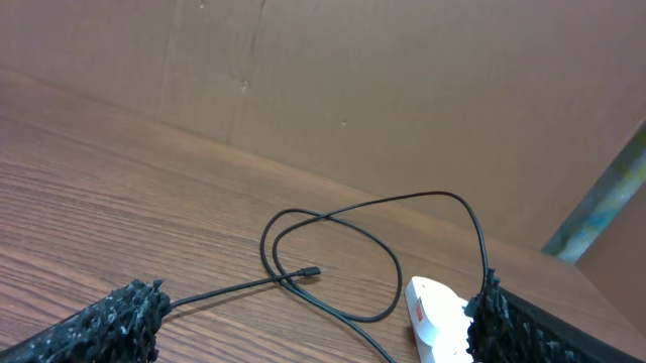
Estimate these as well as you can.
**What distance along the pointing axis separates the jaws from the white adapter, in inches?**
6.0 in

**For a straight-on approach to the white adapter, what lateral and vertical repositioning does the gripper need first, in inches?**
right 4.4 in, down 7.0 in

